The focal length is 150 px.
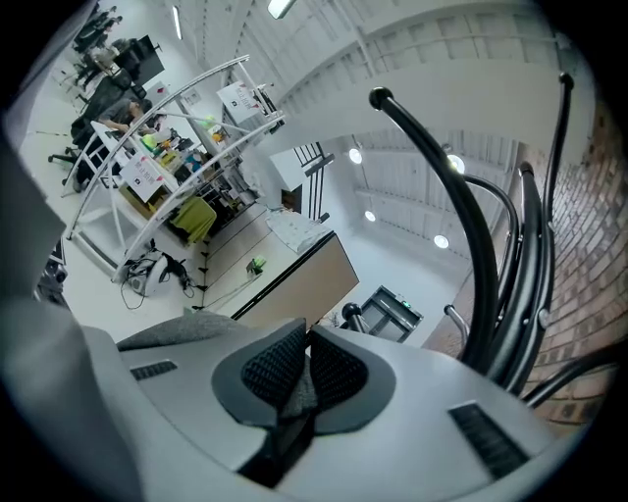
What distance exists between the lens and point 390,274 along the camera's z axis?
493.5 centimetres

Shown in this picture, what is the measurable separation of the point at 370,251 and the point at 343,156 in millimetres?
3808

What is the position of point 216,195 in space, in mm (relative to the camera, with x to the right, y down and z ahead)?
(-2418, -1367, 3285)

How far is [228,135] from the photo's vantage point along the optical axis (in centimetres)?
148.2

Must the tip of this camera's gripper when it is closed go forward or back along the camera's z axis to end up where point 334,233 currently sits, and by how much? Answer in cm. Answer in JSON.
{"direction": "forward", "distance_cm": 127.6}

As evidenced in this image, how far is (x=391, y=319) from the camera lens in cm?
411.5

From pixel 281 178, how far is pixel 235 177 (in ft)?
4.297

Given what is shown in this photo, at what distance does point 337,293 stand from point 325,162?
3656 mm

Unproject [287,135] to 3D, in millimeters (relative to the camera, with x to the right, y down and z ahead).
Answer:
(-367, -1801, 2000)

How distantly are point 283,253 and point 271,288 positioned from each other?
0.390 m

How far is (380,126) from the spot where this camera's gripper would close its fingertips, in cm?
138.1

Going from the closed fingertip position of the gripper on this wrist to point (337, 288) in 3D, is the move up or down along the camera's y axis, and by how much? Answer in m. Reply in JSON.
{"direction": "down", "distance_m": 0.409}

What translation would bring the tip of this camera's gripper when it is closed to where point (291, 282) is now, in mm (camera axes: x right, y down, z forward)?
(-171, 260, 1235)

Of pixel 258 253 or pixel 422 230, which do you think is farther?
pixel 422 230

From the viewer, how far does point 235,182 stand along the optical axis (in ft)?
11.646

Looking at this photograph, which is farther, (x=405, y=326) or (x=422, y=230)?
(x=422, y=230)

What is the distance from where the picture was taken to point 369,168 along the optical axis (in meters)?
4.821

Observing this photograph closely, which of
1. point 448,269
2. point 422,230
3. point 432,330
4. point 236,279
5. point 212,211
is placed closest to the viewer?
point 236,279

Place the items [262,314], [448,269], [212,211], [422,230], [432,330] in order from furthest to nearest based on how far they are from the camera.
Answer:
[422,230], [448,269], [432,330], [212,211], [262,314]

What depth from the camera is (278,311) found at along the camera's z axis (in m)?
1.385

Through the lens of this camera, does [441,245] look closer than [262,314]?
No

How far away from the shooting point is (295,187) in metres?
3.652

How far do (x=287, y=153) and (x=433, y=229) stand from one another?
5.213 m

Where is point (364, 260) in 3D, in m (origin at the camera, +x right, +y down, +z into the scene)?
(2.120, 0.448, 5.676)

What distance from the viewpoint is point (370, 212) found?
5.882 m

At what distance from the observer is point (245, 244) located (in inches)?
83.30

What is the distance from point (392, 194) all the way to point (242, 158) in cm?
507.7
